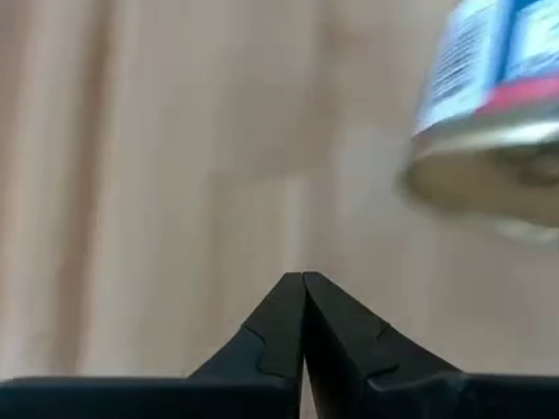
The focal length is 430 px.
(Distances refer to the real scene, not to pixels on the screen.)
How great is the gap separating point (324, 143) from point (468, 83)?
0.078 meters

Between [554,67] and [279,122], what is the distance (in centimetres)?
10.4

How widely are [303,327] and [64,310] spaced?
0.136 meters

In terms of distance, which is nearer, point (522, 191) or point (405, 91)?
point (522, 191)

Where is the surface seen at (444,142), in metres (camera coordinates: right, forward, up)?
(0.034, 0.088, 0.014)

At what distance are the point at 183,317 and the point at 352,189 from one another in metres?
0.080

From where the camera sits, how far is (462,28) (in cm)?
9.0

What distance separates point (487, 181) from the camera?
3.86 inches

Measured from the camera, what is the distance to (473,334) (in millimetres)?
141

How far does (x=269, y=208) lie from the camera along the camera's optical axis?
0.161 metres

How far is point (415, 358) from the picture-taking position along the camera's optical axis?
63 millimetres

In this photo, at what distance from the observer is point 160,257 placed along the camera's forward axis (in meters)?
0.167

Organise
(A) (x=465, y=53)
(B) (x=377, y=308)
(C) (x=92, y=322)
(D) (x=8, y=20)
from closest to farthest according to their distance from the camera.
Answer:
1. (A) (x=465, y=53)
2. (B) (x=377, y=308)
3. (C) (x=92, y=322)
4. (D) (x=8, y=20)

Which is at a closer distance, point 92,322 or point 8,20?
point 92,322

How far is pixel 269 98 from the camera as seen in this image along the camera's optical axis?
0.167 m

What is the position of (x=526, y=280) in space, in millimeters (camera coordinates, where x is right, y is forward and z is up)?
(81, 140, -23)

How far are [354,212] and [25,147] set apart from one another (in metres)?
0.148

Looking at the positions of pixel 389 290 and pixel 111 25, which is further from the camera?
pixel 111 25

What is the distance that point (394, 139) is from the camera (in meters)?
0.155

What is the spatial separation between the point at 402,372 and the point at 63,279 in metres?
0.158

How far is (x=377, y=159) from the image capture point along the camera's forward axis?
0.155m

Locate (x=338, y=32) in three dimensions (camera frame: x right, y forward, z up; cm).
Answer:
(2.2, 16.5, 6.8)

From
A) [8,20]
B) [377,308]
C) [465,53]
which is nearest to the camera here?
[465,53]
